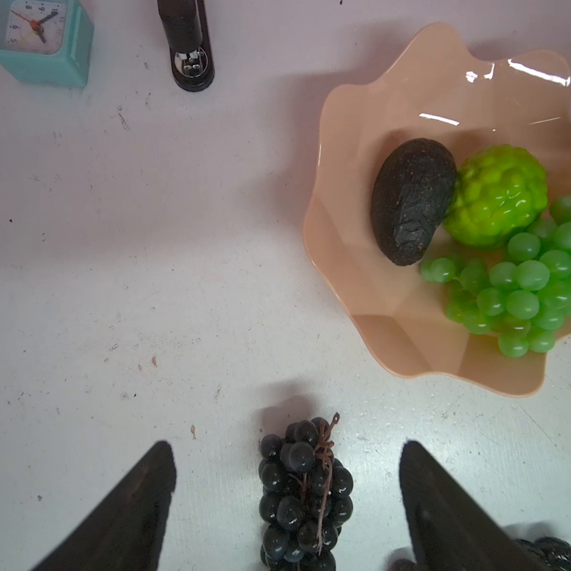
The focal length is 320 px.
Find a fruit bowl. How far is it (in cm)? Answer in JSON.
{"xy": [472, 103], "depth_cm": 26.9}
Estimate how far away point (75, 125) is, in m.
0.279
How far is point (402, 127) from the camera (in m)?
0.273
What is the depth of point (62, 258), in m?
0.270
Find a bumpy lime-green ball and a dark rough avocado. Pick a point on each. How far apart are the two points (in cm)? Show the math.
Bumpy lime-green ball: pixel (500, 185), depth ≈ 22.5 cm
Dark rough avocado: pixel (415, 181), depth ≈ 23.2 cm
Gap in the image plane ≈ 5.7 cm
Depth gap = 23.2 − 22.5 = 0.7 cm
Distance = √(gap in the image plane² + depth gap²) = √(5.7² + 0.7²) = 5.7 cm
